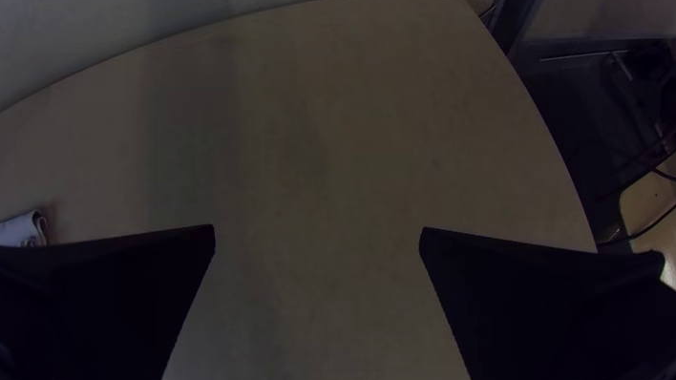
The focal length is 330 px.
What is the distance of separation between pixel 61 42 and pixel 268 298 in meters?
0.420

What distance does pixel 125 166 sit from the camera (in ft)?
0.920

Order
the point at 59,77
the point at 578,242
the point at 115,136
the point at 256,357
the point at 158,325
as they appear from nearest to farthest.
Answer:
the point at 158,325
the point at 256,357
the point at 578,242
the point at 115,136
the point at 59,77

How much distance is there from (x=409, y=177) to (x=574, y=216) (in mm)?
179

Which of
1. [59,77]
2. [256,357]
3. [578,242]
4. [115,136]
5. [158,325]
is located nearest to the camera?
[158,325]

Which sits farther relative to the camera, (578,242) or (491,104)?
(491,104)

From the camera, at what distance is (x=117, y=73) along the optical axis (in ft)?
1.054

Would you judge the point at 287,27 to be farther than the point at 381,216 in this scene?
Yes

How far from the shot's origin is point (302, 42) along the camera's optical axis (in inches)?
12.98

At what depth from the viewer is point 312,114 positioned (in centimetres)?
30.0

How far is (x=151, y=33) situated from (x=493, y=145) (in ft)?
1.391

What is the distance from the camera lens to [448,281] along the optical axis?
0.090 meters

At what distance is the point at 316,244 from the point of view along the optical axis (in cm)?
26.0

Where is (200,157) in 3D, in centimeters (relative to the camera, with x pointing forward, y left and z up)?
(28.5, 12.7, 2.9)

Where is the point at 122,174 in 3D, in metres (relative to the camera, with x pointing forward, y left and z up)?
(0.278, 0.214, 0.010)

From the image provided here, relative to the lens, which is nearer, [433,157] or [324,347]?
[324,347]

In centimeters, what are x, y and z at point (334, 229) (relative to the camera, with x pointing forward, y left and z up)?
(26.4, 0.3, -3.2)

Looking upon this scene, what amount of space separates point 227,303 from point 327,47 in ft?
0.886

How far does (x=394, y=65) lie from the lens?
0.319 metres

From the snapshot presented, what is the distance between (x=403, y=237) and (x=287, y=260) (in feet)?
0.308

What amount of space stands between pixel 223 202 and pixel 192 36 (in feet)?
0.718

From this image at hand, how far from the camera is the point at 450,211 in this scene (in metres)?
0.269

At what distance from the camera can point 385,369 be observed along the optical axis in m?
0.227
